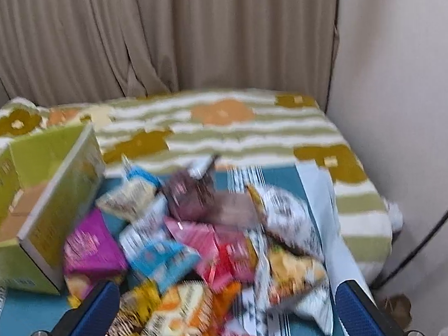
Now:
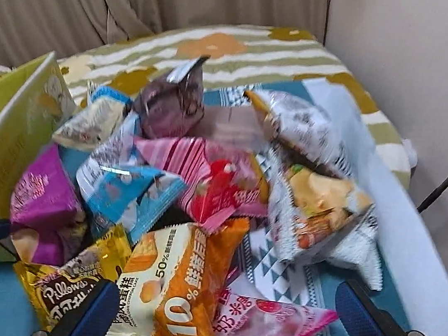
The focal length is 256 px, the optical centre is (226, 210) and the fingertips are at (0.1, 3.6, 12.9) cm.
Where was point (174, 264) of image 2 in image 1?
[192, 309]
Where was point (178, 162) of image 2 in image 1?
[196, 242]
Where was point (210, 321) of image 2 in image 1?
out of view
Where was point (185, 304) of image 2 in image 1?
[198, 332]
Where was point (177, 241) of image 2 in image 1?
[194, 294]
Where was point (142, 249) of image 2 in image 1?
[170, 297]
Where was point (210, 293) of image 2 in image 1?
[213, 328]
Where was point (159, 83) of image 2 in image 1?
[184, 177]
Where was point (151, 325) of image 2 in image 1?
out of view
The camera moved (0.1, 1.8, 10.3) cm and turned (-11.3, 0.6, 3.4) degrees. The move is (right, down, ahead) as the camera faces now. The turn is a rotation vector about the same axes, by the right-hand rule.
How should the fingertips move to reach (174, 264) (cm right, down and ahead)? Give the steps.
In image 1: (192, 309)
Lens distortion: small
Without the rotation = (192, 309) rotated by (11.3, -0.6, -3.4) degrees = (195, 256)
Shift in x = 195 - 174 = 21 px
Pixels from centre = 195 - 226 = -31 px
Depth = (focal length · move right - pixels from centre · move ahead) / shift = (256 · 0.1 - (-31) · 10.3) / 21 = (25.6 - (-319.3)) / 21 = 344.9 / 21 = 16.4 cm
Right of the camera ≈ -3.4 cm
Down from the camera ≈ 3.6 cm
Offset = (right, down, depth) - fingertips = (-3.4, 3.6, 16.4) - (0.1, 3.6, 12.9) = (-3.5, 0.0, 3.5) cm
Would closing now pinch that exact spot? no
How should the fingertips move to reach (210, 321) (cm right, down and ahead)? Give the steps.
In image 1: out of view, so can't triangulate
Depth ≈ 15.5 cm
Right of the camera ≈ -1.0 cm
Down from the camera ≈ 7.2 cm
Offset = (right, down, depth) - fingertips = (-1.0, 7.2, 15.5) - (0.1, 3.6, 12.9) = (-1.1, 3.6, 2.6) cm
Would closing now pinch that exact spot? no
